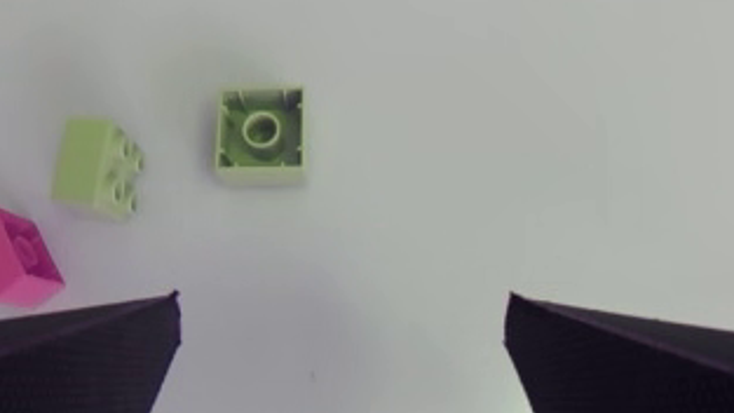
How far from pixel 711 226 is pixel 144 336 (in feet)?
0.75

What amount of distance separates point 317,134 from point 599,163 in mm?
117

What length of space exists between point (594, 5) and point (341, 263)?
17.0 cm

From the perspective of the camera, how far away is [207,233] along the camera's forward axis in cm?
19.4

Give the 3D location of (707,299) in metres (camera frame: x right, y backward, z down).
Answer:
(0.149, -0.198, 0.043)

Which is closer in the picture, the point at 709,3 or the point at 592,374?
the point at 592,374

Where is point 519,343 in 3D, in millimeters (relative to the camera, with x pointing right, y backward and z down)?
(31, -104, 28)

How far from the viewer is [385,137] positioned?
0.21 metres

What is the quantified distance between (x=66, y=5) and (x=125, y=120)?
0.247ft

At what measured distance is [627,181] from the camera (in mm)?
208

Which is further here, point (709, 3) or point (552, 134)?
point (709, 3)

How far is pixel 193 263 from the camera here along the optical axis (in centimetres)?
19.1

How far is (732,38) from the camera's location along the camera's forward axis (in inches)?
9.08

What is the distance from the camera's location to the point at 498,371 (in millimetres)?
188

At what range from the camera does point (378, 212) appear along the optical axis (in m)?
0.20

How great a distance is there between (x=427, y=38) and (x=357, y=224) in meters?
0.09

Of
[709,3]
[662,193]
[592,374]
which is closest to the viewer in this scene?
[592,374]

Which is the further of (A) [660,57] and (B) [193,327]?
(A) [660,57]

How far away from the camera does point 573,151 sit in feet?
0.69

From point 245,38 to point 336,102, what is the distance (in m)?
0.05

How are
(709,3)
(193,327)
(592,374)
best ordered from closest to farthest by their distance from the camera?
1. (592,374)
2. (193,327)
3. (709,3)

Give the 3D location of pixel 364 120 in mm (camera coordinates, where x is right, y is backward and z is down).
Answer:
(-1, -207, -33)

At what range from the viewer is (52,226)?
0.19 metres
